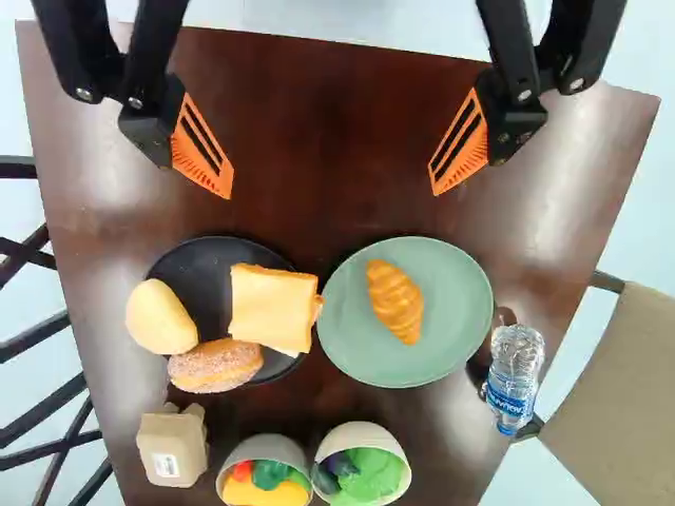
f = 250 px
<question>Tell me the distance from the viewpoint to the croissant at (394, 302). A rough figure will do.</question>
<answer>Approximately 330 mm.</answer>
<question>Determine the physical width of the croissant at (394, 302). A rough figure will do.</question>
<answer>Approximately 67 mm.</answer>
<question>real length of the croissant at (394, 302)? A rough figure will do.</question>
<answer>Roughly 110 mm at its longest.</answer>
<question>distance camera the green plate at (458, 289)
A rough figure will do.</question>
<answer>Roughly 368 mm from the viewpoint.</answer>
